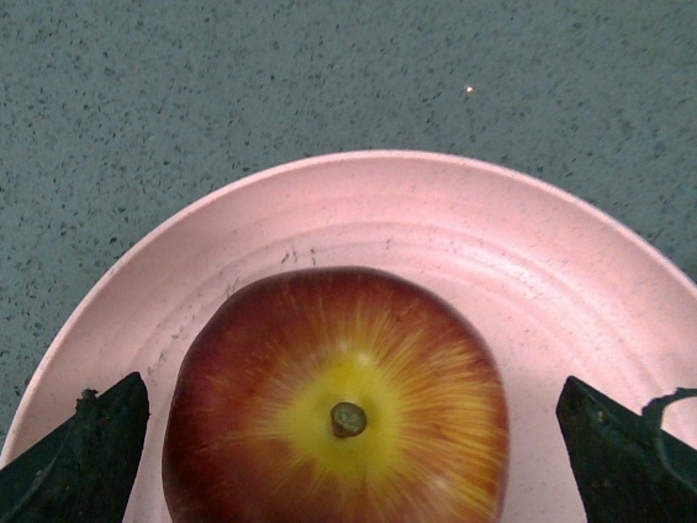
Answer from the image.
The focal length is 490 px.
[INFO] lateral correction for the plate at (566, 295): right
[INFO] range to the apple at (336, 447) from gripper tips: 1.7 centimeters
[INFO] end effector to the plate at (566, 295) axial: 6.5 centimeters
